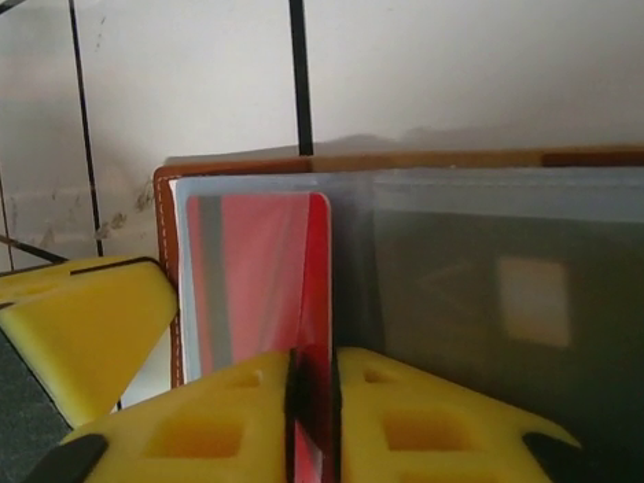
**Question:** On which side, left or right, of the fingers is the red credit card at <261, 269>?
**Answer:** For alignment with the red credit card at <261, 269>, the direction of travel is left.

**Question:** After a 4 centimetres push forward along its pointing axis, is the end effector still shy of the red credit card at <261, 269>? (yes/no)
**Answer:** No.

